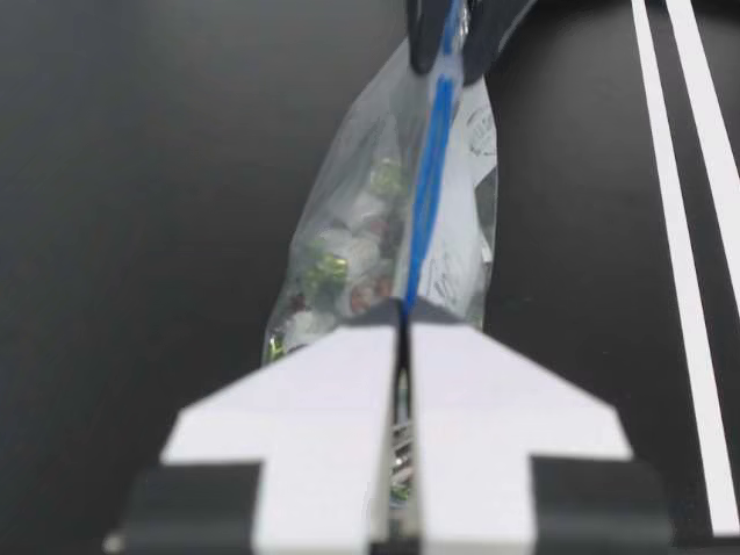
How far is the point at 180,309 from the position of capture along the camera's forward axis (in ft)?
1.00

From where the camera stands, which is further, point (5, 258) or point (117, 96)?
point (117, 96)

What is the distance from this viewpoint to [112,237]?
328mm

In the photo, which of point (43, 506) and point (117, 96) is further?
point (117, 96)

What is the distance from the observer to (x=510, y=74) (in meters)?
0.45

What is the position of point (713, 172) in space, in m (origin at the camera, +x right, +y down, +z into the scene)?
(0.187, -0.057, 0.397)

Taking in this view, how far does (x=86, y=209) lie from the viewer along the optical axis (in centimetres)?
33.9

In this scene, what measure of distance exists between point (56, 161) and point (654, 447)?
0.29 m

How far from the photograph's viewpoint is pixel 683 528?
25.8cm

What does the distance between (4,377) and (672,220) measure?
30.8 centimetres

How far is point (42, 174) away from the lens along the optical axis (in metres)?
0.35

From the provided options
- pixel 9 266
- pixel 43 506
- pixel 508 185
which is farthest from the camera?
pixel 508 185

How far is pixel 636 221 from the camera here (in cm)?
36.5

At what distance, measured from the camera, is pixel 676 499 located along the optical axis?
0.27 metres

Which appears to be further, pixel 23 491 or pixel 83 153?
pixel 83 153

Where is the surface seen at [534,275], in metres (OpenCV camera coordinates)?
(0.075, -0.001, 0.334)

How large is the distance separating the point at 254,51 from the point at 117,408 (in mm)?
245

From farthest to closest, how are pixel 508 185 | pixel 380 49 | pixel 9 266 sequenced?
1. pixel 380 49
2. pixel 508 185
3. pixel 9 266

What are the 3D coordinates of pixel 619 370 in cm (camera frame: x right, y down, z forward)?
(10.3, 3.9, 30.2)

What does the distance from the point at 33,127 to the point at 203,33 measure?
0.12m

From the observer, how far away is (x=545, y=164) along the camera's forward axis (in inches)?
15.32

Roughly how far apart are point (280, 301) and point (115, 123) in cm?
14.8

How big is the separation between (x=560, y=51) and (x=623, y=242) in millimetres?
170
